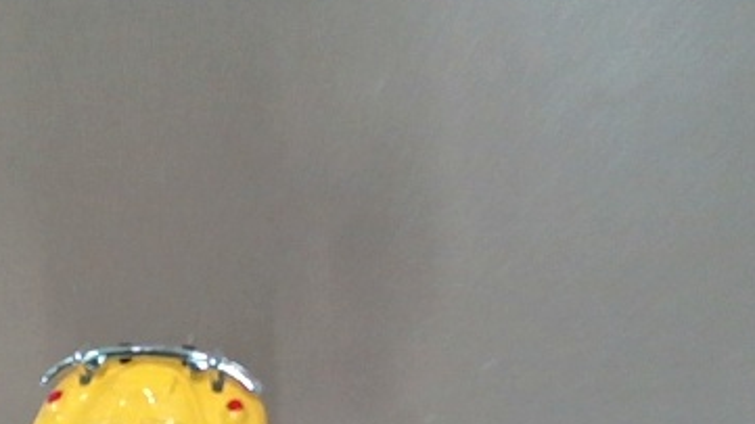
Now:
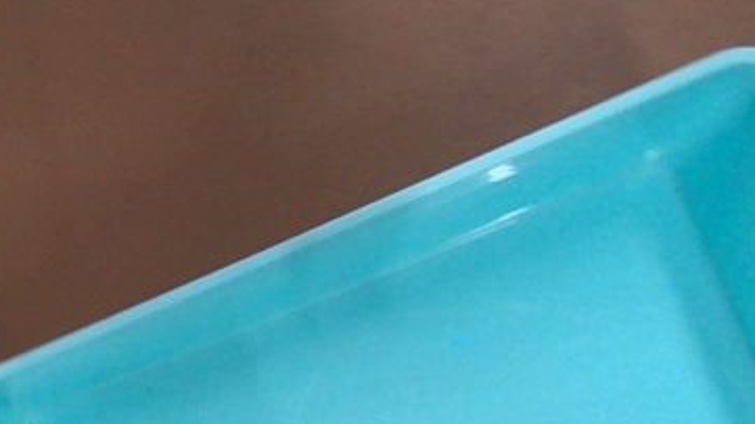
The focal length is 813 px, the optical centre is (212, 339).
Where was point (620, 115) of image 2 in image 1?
out of view
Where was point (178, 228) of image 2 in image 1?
out of view
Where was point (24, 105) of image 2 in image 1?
out of view
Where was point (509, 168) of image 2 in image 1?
out of view
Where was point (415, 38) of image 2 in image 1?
out of view
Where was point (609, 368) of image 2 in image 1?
out of view
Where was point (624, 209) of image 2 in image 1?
out of view
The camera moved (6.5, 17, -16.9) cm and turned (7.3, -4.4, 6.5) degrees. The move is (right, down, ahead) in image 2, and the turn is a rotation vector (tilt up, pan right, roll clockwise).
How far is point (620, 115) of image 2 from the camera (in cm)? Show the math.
Match in image 1: out of view, so can't triangulate
Estimated depth ≈ 21.1 cm
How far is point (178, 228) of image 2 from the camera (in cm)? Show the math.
Match in image 1: out of view, so can't triangulate
Estimated depth ≈ 35.6 cm
